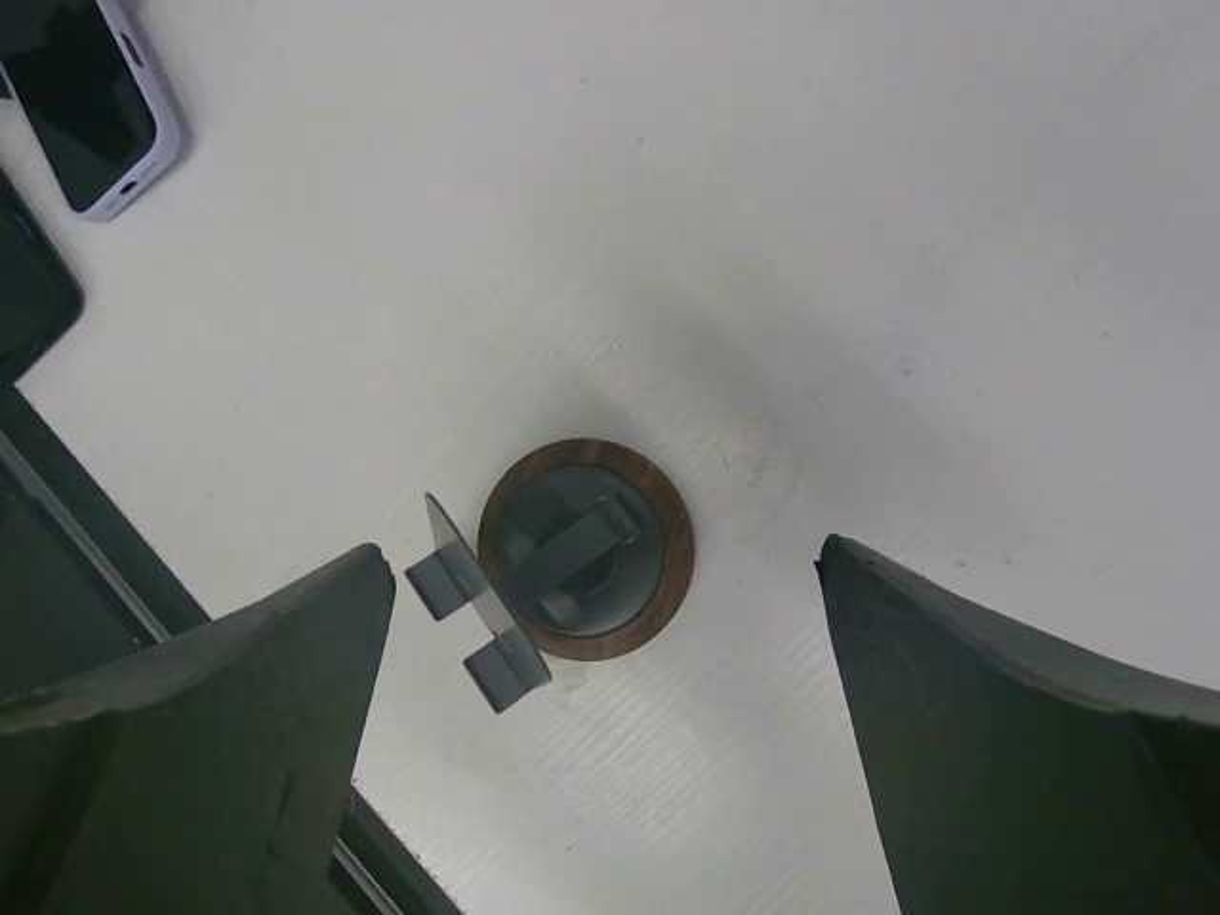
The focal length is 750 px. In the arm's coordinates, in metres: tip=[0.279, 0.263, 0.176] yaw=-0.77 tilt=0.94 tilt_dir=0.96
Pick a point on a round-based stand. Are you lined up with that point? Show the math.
Round-based stand: pixel (586, 538)
Spot straight below the gripper: (693, 525)
Offset right in the image ≈ -0.039 m
Offset up in the image ≈ -0.004 m
Image right, in the arm's axes = (cos(yaw), sin(yaw)) = (cos(-0.77), sin(-0.77)) = (0.718, -0.696)
Image up, in the arm's axes = (-sin(yaw), cos(yaw)) = (0.696, 0.718)
Move = offset right · image right + offset up · image up = -0.039 · (0.718, -0.696) + (-0.004) · (0.696, 0.718) = (-0.031, 0.024) m
Goal = tip + move = (0.279, 0.263) + (-0.031, 0.024) = (0.248, 0.287) m
Distance to move = √((-0.031)² + 0.024²) = 0.039 m
Lined up (within 0.02 m)? 0.039 ≥ 0.02, so no
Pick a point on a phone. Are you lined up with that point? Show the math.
Phone: pixel (86, 86)
Spot straight below the gripper: (693, 525)
Offset right in the image ≈ -0.294 m
Offset up in the image ≈ 0.212 m
Image right, in the arm's axes = (cos(yaw), sin(yaw)) = (cos(-0.77), sin(-0.77)) = (0.718, -0.696)
Image up, in the arm's axes = (-sin(yaw), cos(yaw)) = (0.696, 0.718)
Move = offset right · image right + offset up · image up = -0.294 · (0.718, -0.696) + 0.212 · (0.696, 0.718) = (-0.064, 0.357) m
Goal = tip + move = (0.279, 0.263) + (-0.064, 0.357) = (0.215, 0.620) m
Distance to move = √((-0.064)² + 0.357²) = 0.363 m
Lined up (within 0.02 m)? 0.363 ≥ 0.02, so no
